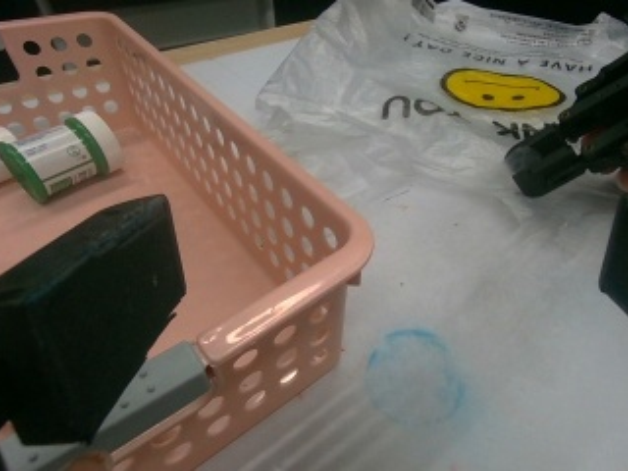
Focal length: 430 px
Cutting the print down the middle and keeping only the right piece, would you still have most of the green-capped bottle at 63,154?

no

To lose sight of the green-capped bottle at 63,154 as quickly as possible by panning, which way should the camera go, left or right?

right

